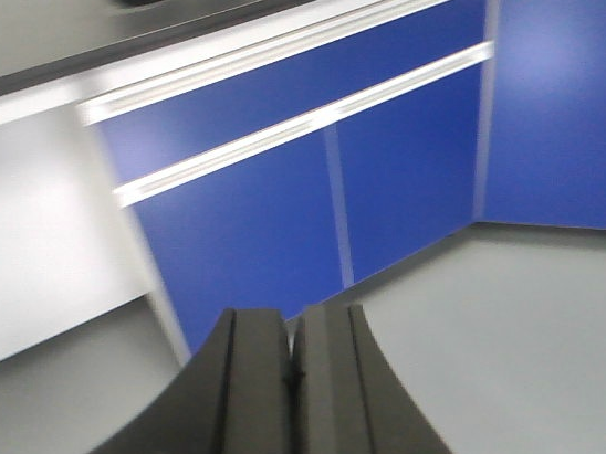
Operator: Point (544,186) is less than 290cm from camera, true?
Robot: yes
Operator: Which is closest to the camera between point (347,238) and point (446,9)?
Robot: point (446,9)
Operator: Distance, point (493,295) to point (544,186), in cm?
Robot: 27.7cm
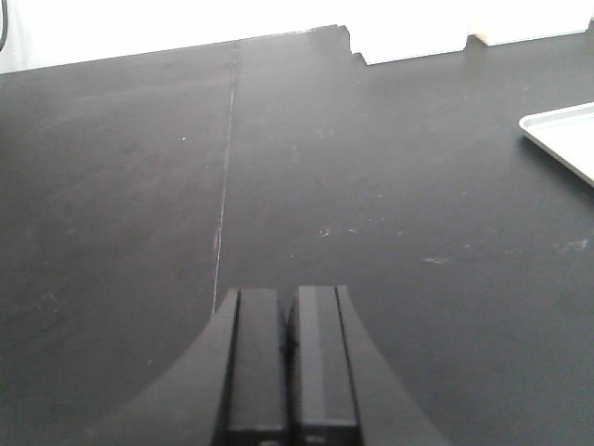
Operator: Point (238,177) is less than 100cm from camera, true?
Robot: yes
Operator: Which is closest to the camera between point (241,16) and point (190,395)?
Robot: point (190,395)
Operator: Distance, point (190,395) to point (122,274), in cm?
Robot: 27.8cm
